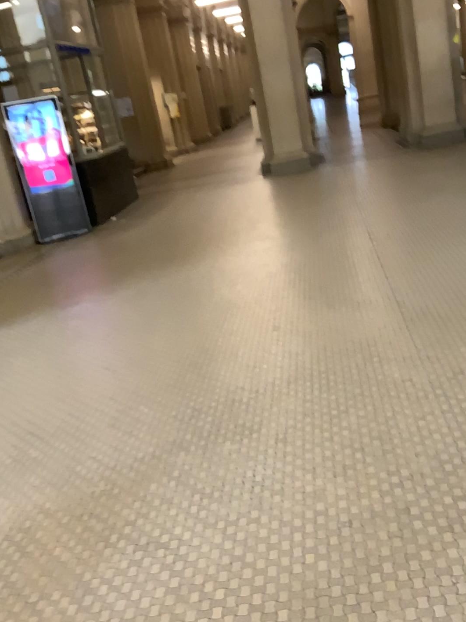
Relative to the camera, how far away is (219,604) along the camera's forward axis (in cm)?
210

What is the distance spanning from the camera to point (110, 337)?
4.82 metres

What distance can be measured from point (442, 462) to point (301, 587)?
0.79 meters

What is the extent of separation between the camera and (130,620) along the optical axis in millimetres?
2109

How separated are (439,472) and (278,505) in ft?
1.95

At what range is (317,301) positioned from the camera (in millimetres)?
4681

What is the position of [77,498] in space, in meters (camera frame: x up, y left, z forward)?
(-0.76, 0.62, 2.85)

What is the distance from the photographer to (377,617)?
1.92 metres

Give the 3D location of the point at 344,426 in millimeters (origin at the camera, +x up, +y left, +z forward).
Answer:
(-493, -476, 2993)

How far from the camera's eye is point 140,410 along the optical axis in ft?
11.8

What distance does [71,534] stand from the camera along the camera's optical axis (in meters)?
2.61

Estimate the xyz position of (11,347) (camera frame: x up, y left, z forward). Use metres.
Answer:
(-0.26, 1.56, 5.02)

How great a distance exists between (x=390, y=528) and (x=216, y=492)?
711 mm

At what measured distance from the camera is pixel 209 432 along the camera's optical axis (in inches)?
125

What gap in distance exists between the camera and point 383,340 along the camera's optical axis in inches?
151
